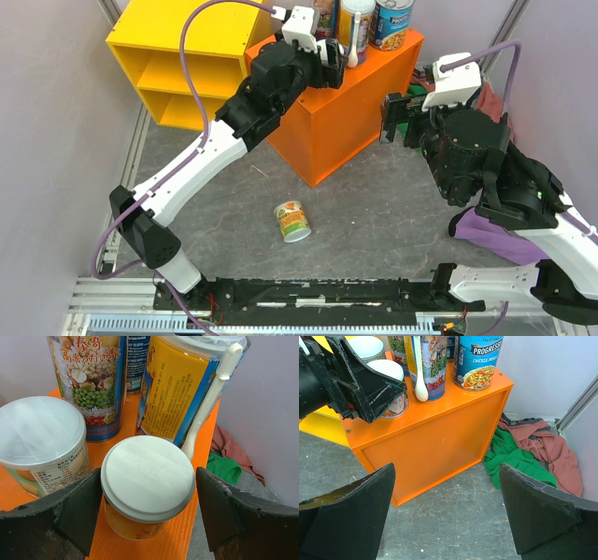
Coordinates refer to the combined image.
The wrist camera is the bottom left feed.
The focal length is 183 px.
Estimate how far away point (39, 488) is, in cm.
14.7
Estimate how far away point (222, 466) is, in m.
0.611
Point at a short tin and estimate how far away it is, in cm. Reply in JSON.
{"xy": [147, 474], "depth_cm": 12.2}
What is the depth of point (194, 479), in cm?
12.7
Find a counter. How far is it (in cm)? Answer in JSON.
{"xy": [184, 541], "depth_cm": 17.1}
